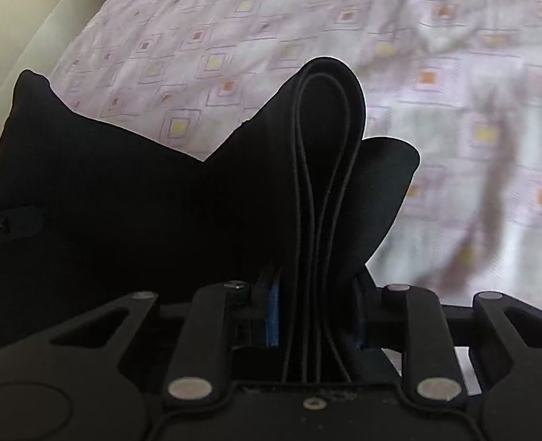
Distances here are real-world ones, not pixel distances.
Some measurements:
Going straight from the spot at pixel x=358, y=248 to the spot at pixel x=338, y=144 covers 35 mm.
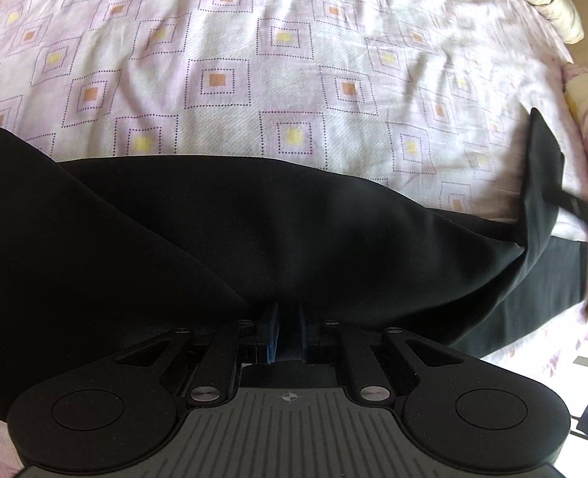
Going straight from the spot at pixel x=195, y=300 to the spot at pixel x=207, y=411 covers 73 mm.
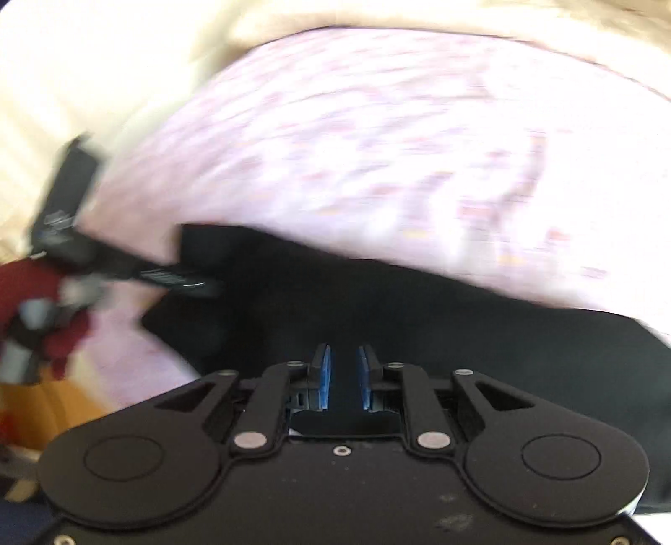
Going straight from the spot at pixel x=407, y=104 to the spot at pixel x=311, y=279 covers 239 mm.
